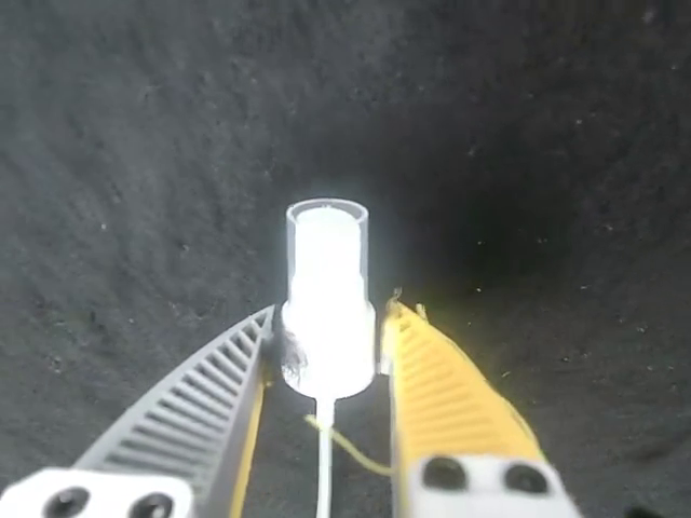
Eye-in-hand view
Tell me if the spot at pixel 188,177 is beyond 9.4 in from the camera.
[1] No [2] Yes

[1]

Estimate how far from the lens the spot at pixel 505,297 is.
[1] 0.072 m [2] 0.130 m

[2]

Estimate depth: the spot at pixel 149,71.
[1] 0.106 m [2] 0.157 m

[1]

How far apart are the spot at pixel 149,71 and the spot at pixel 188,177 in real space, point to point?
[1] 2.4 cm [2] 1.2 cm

[1]

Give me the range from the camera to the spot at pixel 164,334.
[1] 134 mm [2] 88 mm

[1]

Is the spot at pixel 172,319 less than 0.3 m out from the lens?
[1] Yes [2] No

[1]

